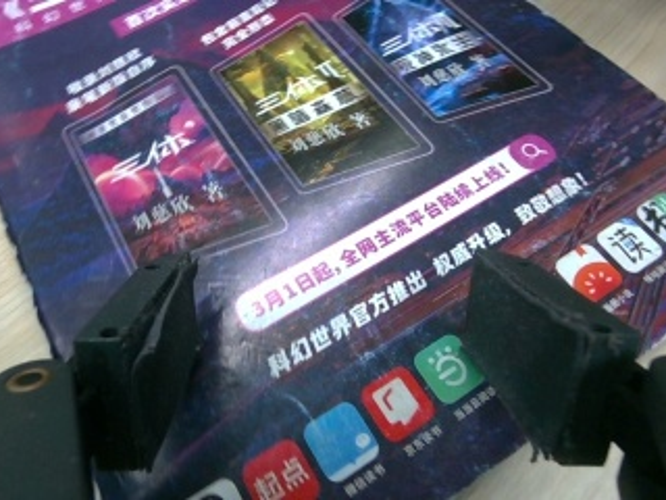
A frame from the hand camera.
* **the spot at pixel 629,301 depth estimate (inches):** 4.1
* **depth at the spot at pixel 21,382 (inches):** 2.3
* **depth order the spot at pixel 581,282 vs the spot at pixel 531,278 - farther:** spot at pixel 581,282
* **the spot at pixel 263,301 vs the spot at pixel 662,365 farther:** spot at pixel 263,301
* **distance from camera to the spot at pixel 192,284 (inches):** 3.6
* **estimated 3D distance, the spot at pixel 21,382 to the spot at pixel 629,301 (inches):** 4.6
